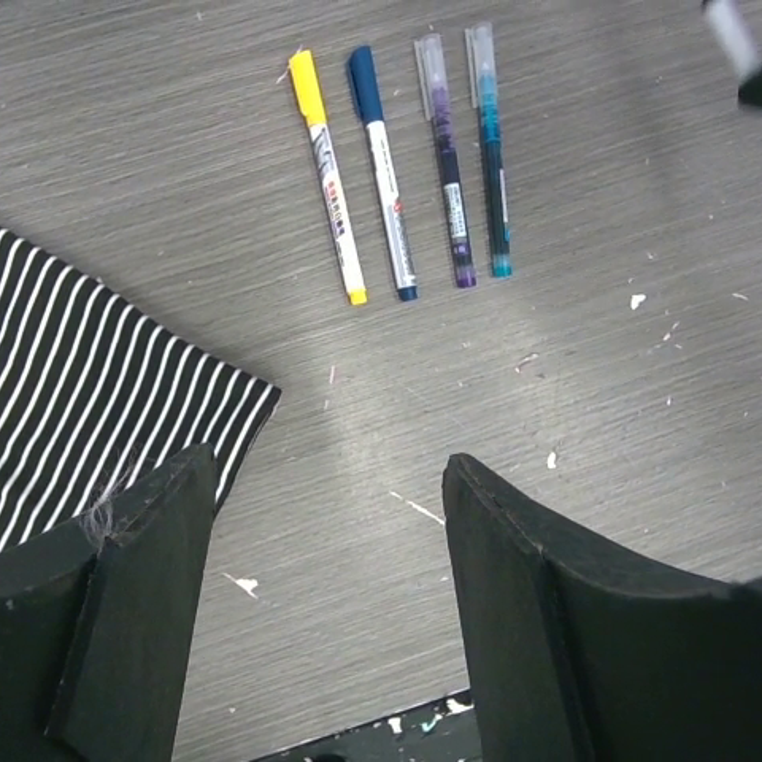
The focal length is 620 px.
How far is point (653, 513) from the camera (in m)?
0.368
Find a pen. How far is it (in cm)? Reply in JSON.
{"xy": [302, 64], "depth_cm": 33.4}
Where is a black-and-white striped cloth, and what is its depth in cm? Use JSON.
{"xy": [2, 392], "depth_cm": 32.9}
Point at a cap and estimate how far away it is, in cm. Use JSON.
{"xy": [361, 72], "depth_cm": 33.8}
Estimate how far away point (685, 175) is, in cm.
36.3
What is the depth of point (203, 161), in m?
0.342
